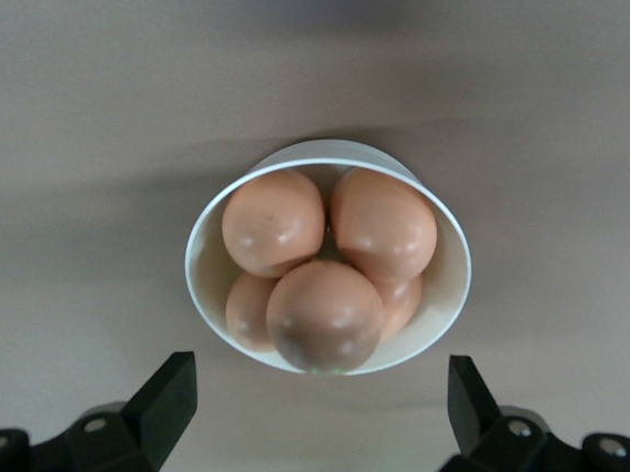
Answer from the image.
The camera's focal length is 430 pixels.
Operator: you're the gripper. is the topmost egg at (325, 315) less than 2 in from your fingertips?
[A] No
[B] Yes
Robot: [B] Yes
